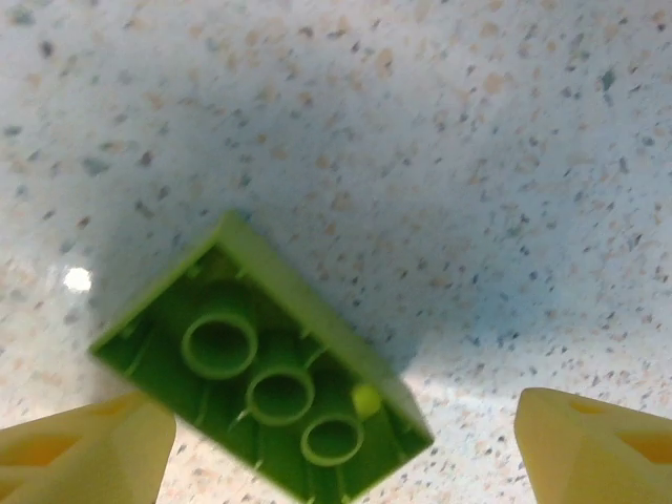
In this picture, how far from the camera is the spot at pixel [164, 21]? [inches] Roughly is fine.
3 in.
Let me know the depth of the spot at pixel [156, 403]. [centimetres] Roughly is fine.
8 cm.
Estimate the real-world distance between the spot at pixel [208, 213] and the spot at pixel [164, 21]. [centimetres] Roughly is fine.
4 cm.
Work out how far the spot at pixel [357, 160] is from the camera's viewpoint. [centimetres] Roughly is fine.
9 cm.
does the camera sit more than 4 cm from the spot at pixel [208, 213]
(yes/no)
Yes.
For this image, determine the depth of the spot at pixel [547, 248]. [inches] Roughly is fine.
4 in.
